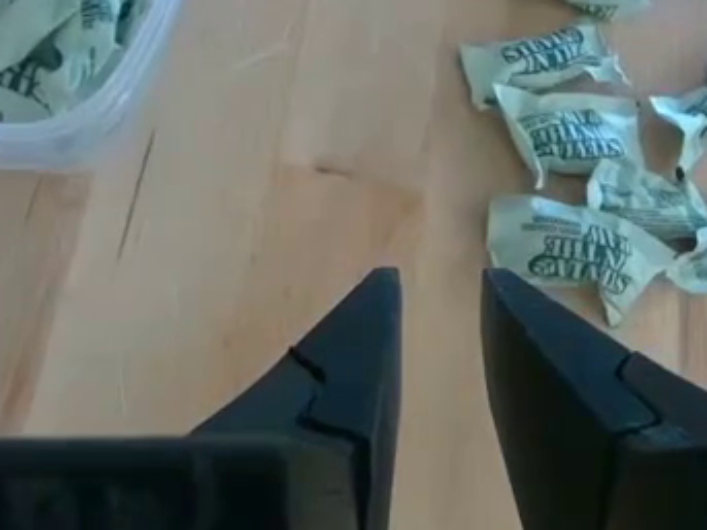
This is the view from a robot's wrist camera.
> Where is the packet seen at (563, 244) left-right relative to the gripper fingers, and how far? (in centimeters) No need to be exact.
Probably 4 cm right.
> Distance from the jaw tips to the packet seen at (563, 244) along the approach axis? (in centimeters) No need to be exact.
It's 8 cm.
